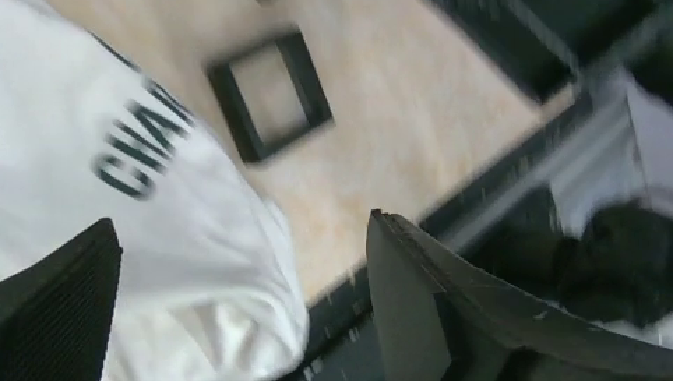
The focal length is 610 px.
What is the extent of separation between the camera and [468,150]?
0.550 m

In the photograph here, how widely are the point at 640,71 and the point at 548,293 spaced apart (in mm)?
245

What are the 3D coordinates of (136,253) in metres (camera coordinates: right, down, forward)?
(-0.100, 0.031, 0.293)

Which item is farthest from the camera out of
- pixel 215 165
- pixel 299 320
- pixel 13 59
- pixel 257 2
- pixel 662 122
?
pixel 662 122

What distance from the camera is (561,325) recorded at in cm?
9.2

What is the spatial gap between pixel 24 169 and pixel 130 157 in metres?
0.051

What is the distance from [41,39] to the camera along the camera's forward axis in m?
0.253

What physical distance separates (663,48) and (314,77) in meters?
0.197

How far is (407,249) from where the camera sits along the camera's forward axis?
0.127 m

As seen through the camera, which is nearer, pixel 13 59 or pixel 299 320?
pixel 13 59

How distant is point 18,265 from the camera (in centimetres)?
25.9

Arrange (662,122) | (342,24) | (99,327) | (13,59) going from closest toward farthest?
(99,327) → (13,59) → (342,24) → (662,122)

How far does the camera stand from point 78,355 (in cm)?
10.7

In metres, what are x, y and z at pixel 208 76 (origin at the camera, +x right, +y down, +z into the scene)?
(-0.079, -0.070, 0.361)

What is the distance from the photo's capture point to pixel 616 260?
1.509ft

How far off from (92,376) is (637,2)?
0.808 feet

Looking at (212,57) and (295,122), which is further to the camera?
(295,122)

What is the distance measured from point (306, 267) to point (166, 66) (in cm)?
16.5

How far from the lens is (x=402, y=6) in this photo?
0.489 metres

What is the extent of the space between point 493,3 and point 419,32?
0.238 metres

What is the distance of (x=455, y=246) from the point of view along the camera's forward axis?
1.753 ft

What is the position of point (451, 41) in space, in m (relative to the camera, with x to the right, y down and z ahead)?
(0.098, -0.130, 0.534)

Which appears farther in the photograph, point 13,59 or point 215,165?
point 215,165
